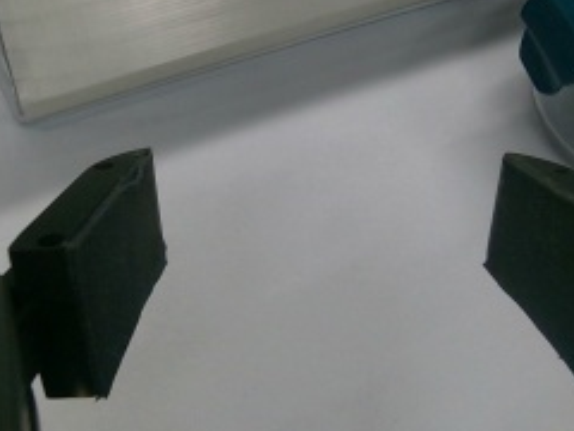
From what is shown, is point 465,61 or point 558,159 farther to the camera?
point 465,61

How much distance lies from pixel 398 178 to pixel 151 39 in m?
0.146

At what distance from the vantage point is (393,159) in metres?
0.245

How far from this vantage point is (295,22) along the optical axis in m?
0.278

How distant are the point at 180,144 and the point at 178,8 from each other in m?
0.089

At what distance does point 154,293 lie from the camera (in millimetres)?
204

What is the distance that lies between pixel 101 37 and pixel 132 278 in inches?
8.48

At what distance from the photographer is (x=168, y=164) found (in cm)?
24.0

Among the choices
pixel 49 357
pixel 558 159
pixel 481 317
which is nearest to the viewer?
pixel 49 357

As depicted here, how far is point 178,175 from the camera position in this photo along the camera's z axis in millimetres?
236

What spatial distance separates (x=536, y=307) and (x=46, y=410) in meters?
0.160

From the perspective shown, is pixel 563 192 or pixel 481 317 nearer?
pixel 563 192

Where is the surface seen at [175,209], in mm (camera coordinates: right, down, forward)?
(-48, -3, 226)

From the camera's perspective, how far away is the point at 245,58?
27.4 centimetres

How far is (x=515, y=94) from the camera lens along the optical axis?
273 mm

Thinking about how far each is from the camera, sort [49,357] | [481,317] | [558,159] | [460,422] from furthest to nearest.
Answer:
[558,159] → [481,317] → [460,422] → [49,357]

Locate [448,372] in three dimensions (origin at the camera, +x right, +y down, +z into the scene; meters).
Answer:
(0.059, 0.057, 0.190)

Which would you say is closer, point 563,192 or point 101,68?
point 563,192

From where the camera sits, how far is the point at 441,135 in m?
0.255

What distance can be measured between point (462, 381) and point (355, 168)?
0.337 feet

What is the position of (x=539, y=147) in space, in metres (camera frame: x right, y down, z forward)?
(0.124, -0.034, 0.253)

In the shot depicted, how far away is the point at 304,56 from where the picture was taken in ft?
0.932

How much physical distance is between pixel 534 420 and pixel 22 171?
23.2cm
